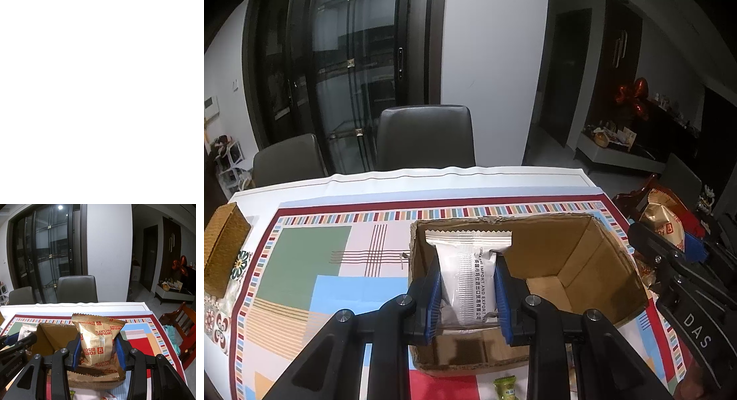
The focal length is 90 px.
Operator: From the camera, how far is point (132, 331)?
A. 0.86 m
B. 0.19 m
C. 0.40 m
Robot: C
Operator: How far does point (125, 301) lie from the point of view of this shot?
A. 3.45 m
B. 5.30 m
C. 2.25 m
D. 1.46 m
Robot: D
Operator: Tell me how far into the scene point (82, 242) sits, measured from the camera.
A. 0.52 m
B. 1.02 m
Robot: B
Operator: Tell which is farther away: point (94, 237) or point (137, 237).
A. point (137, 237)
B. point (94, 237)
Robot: A
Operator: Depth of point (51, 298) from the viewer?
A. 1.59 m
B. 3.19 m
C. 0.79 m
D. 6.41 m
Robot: A
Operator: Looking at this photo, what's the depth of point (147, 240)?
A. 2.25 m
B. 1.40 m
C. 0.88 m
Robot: A
